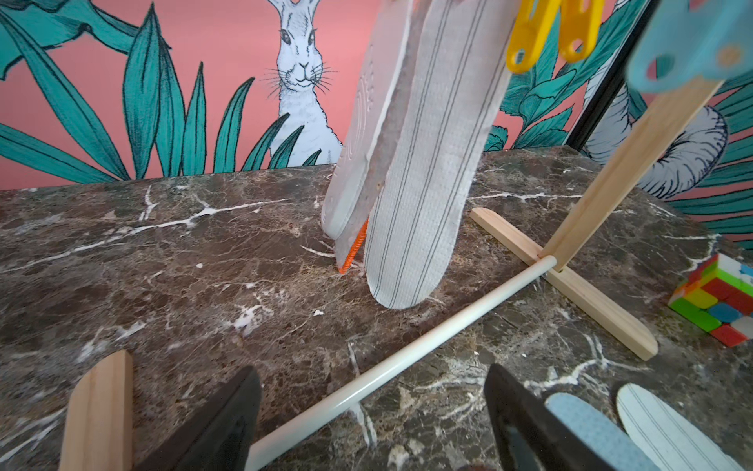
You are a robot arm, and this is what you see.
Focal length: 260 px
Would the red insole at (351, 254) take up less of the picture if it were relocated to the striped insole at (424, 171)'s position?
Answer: No.
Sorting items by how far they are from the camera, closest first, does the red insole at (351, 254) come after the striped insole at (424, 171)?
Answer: Yes.
